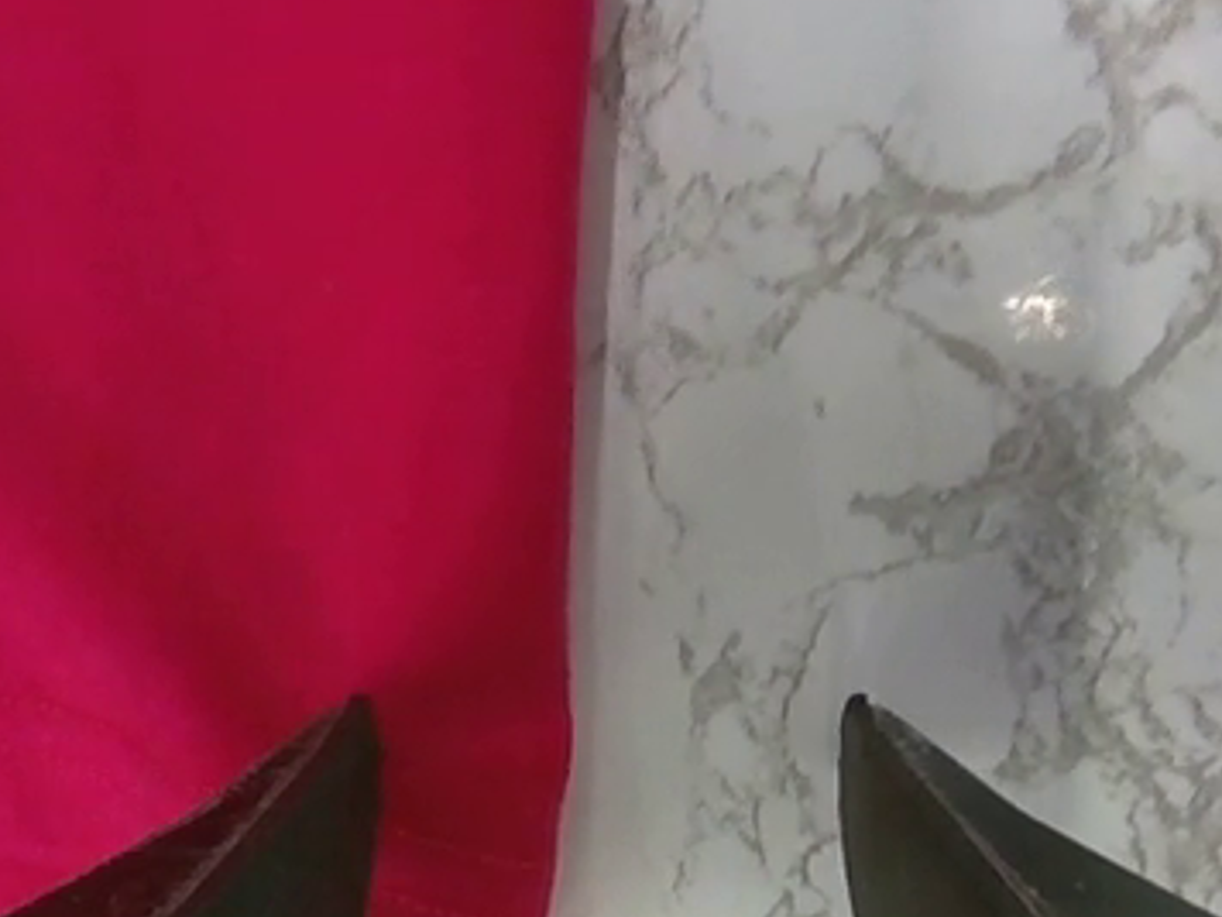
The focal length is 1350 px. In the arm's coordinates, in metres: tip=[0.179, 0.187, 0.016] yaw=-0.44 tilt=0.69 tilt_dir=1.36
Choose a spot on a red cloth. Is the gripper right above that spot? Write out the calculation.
Red cloth: at (56, 121)
Spot straight below the gripper: (620, 718)
Gap right in the picture ≈ -0.061 m
Gap up in the picture ≈ 0.068 m
Picture right, in the arm's axes = (cos(yaw), sin(yaw)) = (cos(-0.44), sin(-0.44)) = (0.905, -0.426)
Picture up, in the arm's axes = (-sin(yaw), cos(yaw)) = (0.426, 0.905)
Move = gap right × picture right + gap up × picture up = -0.061 × (0.905, -0.426) + 0.068 × (0.426, 0.905) = (-0.026, 0.088) m
Target = tip + move = (0.179, 0.187) + (-0.026, 0.088) = (0.153, 0.275) m
Distance to move = √((-0.026)² + 0.088²) = 0.092 m
Lined up (within 0.02 m)? 0.092 ≥ 0.02, so no
